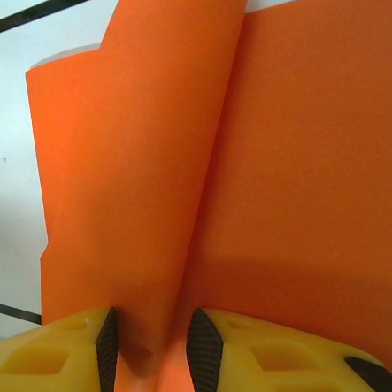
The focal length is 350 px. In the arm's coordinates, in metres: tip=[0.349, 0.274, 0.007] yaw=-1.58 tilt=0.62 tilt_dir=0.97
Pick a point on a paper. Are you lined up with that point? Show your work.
Paper: pixel (134, 156)
Going straight down, the gripper lands at: (160, 322)
Offset right in the picture ≈ 0.001 m
Offset up in the picture ≈ 0.045 m
Picture right, in the arm's axes = (cos(yaw), sin(yaw)) = (cos(-1.58), sin(-1.58)) = (-0.009, -1.000)
Picture up, in the arm's axes = (-sin(yaw), cos(yaw)) = (1.000, -0.009)
Move = offset right · picture right + offset up · picture up = 0.001 · (-0.009, -1.000) + 0.045 · (1.000, -0.009) = (0.045, -0.001) m
Target = tip + move = (0.349, 0.274) + (0.045, -0.001) = (0.394, 0.273) m
Length of the move = √(0.045² + (-0.001)²) = 0.045 m
Lined up (within 0.02 m)? 0.045 ≥ 0.02, so no
